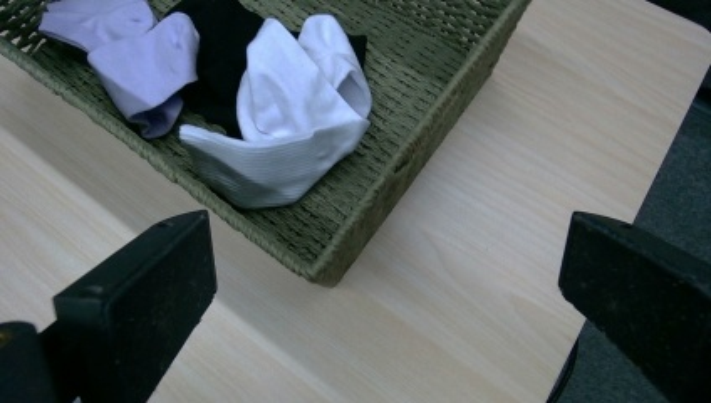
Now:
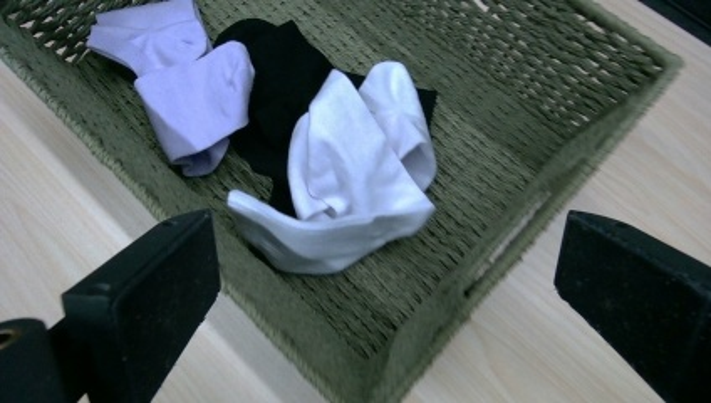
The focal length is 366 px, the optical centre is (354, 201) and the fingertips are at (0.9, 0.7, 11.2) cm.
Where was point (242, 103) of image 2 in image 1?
[189, 60]
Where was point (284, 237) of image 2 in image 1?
[235, 162]
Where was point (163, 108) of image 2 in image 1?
[116, 74]
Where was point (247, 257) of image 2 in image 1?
[209, 198]
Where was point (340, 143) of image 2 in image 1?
[277, 74]
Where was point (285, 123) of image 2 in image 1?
[232, 79]
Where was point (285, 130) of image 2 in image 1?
[233, 85]
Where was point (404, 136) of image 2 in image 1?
[337, 69]
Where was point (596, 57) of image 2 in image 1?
out of view
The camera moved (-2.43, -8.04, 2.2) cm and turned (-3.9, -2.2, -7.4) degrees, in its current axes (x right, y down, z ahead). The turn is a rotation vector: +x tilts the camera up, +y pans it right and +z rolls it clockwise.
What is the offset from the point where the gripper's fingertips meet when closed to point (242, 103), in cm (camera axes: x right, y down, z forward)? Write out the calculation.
Same point in image 1: (189, 60)
Lens distortion: small
Corrected for the turn = (189, 60) rotated by (3.9, 2.2, 7.4) degrees = (222, 13)
Parallax in y = 13 - 103 = -90 px
Pixels from centre = 13 - 201 = -188 px
Depth = (focal length * move down - pixels from centre * move ahead) / parallax = (366 * (-8.04) - (-188) * 2.2) / (-90) = (-2942.64 - (-413.6)) / (-90) = -2529.04 / (-90) = 28.1 cm
Right of the camera = (x - centre x) * depth / focal length = (242 - 354) * 28.1 / 366 = -8.6 cm
Down from the camera = (y - centre y) * depth / focal length = (103 - 201) * 28.1 / 366 = -7.5 cm
Offset = (right, down, depth) - fingertips = (-8.6, -7.5, 28.1) - (0.9, 0.7, 11.2) = (-9.5, -8.2, 16.9) cm
Between the fingers? no
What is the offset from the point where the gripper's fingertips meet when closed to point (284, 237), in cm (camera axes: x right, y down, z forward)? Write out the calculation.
Same point in image 1: (235, 162)
Lens distortion: small
Corrected for the turn = (235, 162) rotated by (3.9, 2.2, 7.4) degrees = (257, 123)
Parallax in y = 123 - 237 = -114 px
Pixels from centre = 123 - 201 = -78 px
Depth = (focal length * move down - pixels from centre * move ahead) / parallax = (366 * (-8.04) - (-78) * 2.2) / (-114) = (-2942.64 - (-171.6)) / (-114) = -2771.04 / (-114) = 24.3 cm
Right of the camera = (x - centre x) * depth / focal length = (284 - 354) * 24.3 / 366 = -4.6 cm
Down from the camera = (y - centre y) * depth / focal length = (237 - 201) * 24.3 / 366 = 2.4 cm
Offset = (right, down, depth) - fingertips = (-4.6, 2.4, 24.3) - (0.9, 0.7, 11.2) = (-5.5, 1.7, 13.1) cm
Between the fingers? no
